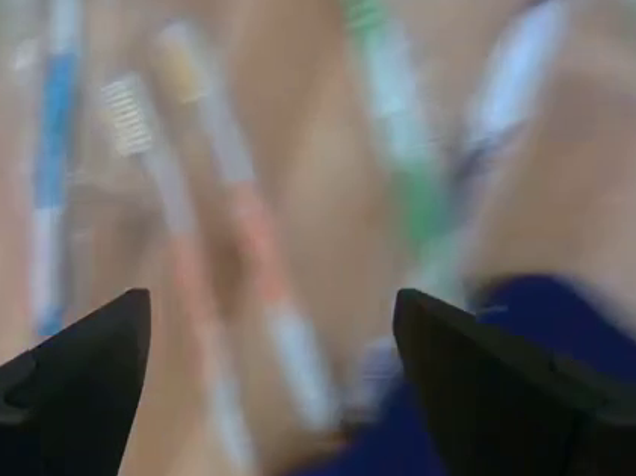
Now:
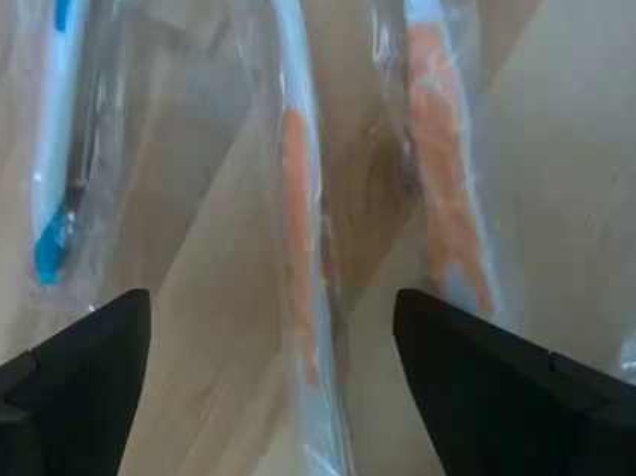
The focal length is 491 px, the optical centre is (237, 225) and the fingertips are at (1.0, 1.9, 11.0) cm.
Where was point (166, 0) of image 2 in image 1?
[107, 180]
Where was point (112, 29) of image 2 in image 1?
[77, 198]
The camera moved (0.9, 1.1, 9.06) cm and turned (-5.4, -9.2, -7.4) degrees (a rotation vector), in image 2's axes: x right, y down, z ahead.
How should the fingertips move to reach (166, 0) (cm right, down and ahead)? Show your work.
Match in image 1: (107, 180)
Lens distortion: small
Without the rotation = (107, 180) rotated by (5.4, 9.2, 7.4) degrees = (197, 124)
Parallax in y = 124 - 0 = 124 px
Pixels from centre = 124 - 225 = -101 px
Depth = (focal length * move down - pixels from centre * move ahead) / parallax = (491 * 1.1 - (-101) * 9.06) / 124 = (540.1 - (-915.06)) / 124 = 1455.16 / 124 = 11.7 cm
Right of the camera = (x - centre x) * depth / focal length = (166 - 237) * 11.7 / 491 = -1.7 cm
Down from the camera = (y - centre y) * depth / focal length = (0 - 225) * 11.7 / 491 = -5.4 cm
Offset = (right, down, depth) - fingertips = (-1.7, -5.4, 11.7) - (1.0, 1.9, 11.0) = (-2.7, -7.3, 0.7) cm
Between the fingers? no
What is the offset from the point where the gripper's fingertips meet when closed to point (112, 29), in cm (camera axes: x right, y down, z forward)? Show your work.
Match in image 1: (77, 198)
Lens distortion: small
Without the rotation = (77, 198) rotated by (5.4, 9.2, 7.4) degrees = (167, 138)
Parallax in y = 138 - 29 = 109 px
Pixels from centre = 138 - 225 = -87 px
Depth = (focal length * move down - pixels from centre * move ahead) / parallax = (491 * 1.1 - (-87) * 9.06) / 109 = (540.1 - (-788.22)) / 109 = 1328.32 / 109 = 12.2 cm
Right of the camera = (x - centre x) * depth / focal length = (112 - 237) * 12.2 / 491 = -3.1 cm
Down from the camera = (y - centre y) * depth / focal length = (29 - 225) * 12.2 / 491 = -4.9 cm
Offset = (right, down, depth) - fingertips = (-3.1, -4.9, 12.2) - (1.0, 1.9, 11.0) = (-4.1, -6.8, 1.2) cm
Between the fingers? no
